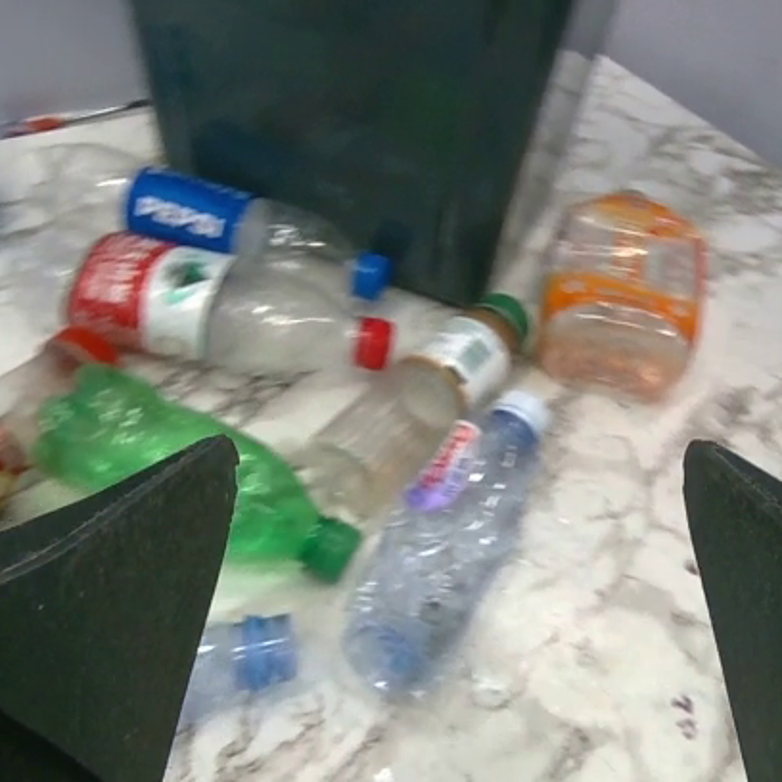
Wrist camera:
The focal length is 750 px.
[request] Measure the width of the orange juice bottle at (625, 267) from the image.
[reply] 99 mm.
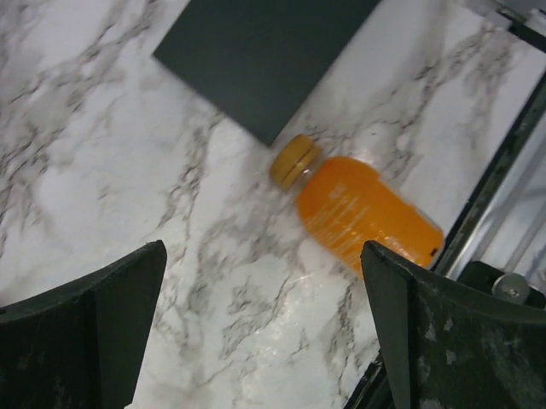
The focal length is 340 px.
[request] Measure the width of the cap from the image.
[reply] 19 mm.
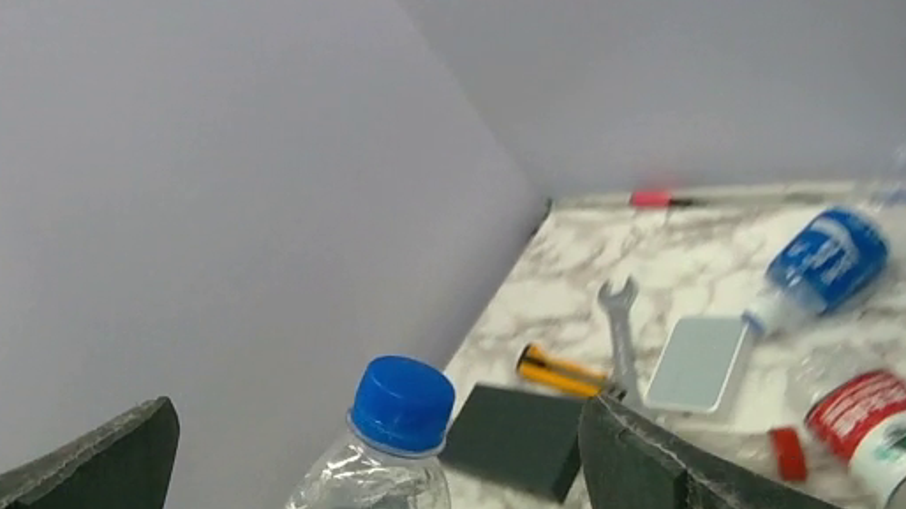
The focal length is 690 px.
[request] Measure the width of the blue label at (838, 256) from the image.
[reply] 70 mm.
